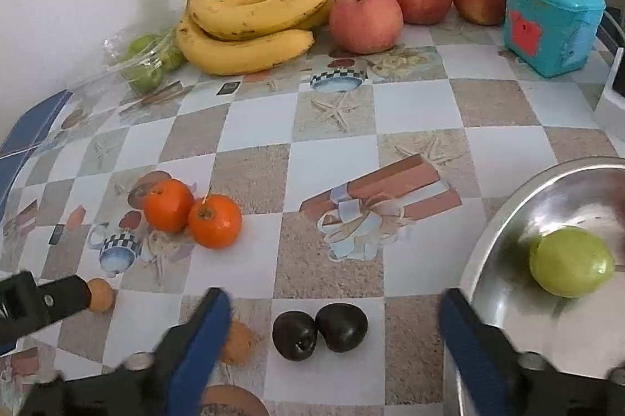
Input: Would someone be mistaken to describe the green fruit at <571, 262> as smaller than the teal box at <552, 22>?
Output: No.
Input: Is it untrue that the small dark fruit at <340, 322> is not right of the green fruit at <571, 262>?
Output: No.
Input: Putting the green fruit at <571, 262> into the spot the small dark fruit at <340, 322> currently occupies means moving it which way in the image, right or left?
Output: Left.
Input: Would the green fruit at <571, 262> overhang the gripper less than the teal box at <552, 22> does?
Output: Yes.
